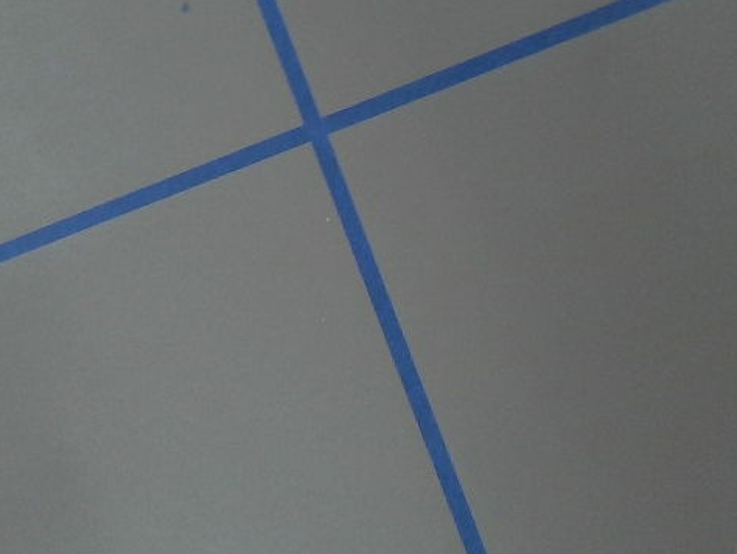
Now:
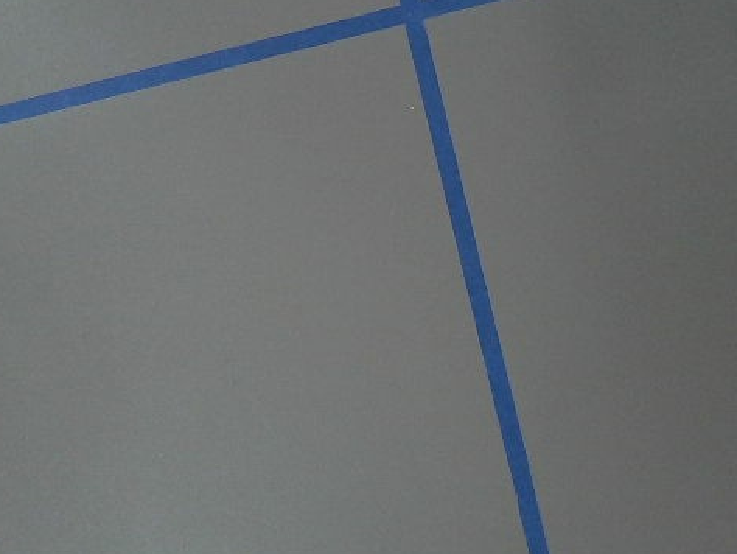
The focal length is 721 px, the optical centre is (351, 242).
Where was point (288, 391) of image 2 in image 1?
[246, 500]
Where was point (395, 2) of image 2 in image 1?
[299, 122]
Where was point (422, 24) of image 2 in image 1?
[326, 139]
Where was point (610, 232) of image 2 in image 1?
[531, 316]
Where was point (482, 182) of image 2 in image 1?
[403, 282]
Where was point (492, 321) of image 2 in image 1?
[429, 414]
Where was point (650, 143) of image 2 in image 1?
[559, 226]
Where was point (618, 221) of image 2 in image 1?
[537, 305]
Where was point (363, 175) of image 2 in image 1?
[290, 288]
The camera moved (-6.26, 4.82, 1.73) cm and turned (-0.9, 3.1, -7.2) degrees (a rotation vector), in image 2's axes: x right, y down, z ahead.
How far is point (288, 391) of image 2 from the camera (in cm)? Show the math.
In image 1: (246, 500)
Lens distortion: small
With the camera's turn undone = (246, 500) rotated by (0.9, -3.1, 7.2) degrees = (175, 472)
Parallax in x = 175 - 288 = -113 px
Pixels from centre = 175 - 351 = -176 px
Depth = (focal length · move right - pixels from centre · move ahead) / parallax = (721 · (-6.26) - (-176) · 1.73) / (-113) = (-4513.46 - (-304.48)) / (-113) = -4208.98 / (-113) = 37.2 cm
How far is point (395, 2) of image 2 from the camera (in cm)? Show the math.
In image 1: (299, 122)
Lens distortion: small
With the camera's turn undone = (299, 122) rotated by (0.9, -3.1, 7.2) degrees = (276, 102)
Parallax in x = 276 - 395 = -119 px
Pixels from centre = 276 - 351 = -75 px
Depth = (focal length · move right - pixels from centre · move ahead) / parallax = (721 · (-6.26) - (-75) · 1.73) / (-119) = (-4513.46 - (-129.75)) / (-119) = -4383.71 / (-119) = 36.8 cm
